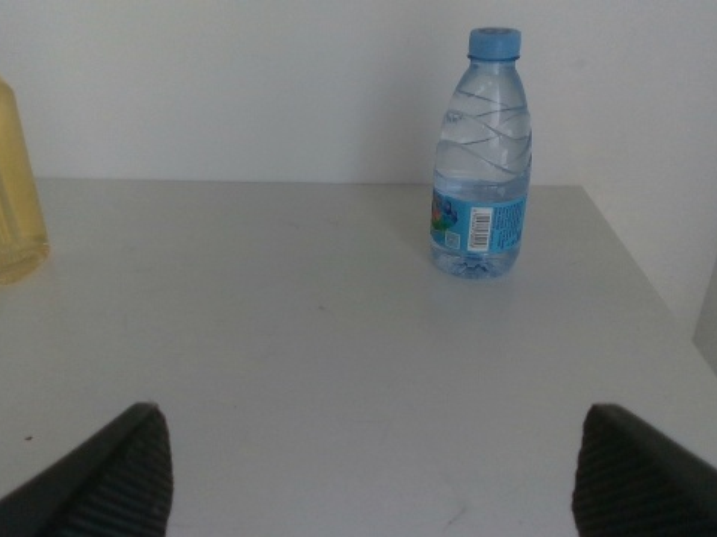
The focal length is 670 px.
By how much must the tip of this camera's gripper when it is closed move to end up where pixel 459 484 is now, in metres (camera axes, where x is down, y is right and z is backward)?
(0.070, 0.044, -0.203)

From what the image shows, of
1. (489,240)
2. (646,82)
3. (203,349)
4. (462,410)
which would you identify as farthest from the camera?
(646,82)

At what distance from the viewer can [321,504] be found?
0.308 metres

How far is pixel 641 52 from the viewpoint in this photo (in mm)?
591

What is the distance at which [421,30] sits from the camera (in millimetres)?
579

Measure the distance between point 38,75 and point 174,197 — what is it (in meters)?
0.158

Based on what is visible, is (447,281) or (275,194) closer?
(447,281)

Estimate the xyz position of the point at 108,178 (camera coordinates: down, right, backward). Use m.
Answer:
(-0.087, -0.240, -0.645)

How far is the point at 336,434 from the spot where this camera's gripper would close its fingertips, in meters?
0.237

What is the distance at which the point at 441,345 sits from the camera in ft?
1.380

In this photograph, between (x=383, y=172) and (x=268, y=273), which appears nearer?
(x=268, y=273)

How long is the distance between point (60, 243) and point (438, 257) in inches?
11.58

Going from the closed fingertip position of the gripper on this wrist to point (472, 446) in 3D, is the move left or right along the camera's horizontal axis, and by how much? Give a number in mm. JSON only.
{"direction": "right", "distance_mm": 54}

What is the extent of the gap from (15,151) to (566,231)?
0.424 meters

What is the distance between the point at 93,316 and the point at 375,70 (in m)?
0.321

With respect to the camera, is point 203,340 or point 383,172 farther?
point 383,172

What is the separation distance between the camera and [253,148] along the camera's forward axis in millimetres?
631

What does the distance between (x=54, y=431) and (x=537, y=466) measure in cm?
24.3

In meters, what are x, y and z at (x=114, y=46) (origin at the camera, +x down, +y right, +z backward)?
(-0.192, -0.211, -0.582)

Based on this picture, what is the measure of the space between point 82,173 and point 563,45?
0.455 m

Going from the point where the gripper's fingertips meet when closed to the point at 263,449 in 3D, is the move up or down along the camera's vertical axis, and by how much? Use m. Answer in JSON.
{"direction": "down", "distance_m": 0.059}

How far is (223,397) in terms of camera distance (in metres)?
0.371

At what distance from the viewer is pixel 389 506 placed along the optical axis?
1.012 ft

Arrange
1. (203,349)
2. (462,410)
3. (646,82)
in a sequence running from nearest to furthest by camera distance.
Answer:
1. (462,410)
2. (203,349)
3. (646,82)

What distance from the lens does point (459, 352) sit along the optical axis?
41.5 centimetres

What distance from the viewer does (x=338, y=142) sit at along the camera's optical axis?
629 mm

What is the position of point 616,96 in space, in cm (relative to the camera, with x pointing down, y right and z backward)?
(-15.4, 22.9, -61.0)
